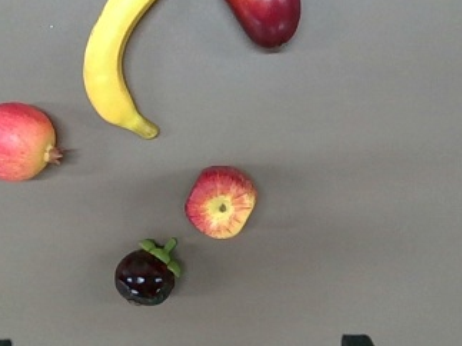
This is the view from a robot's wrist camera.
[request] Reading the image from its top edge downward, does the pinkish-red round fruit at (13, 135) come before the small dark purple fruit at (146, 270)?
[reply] Yes.
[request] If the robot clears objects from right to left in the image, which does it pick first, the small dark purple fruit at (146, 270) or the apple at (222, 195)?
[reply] The apple.
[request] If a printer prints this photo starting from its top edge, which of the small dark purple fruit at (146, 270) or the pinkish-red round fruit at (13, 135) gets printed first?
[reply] The pinkish-red round fruit.
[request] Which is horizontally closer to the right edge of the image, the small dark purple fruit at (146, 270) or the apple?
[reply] The apple.
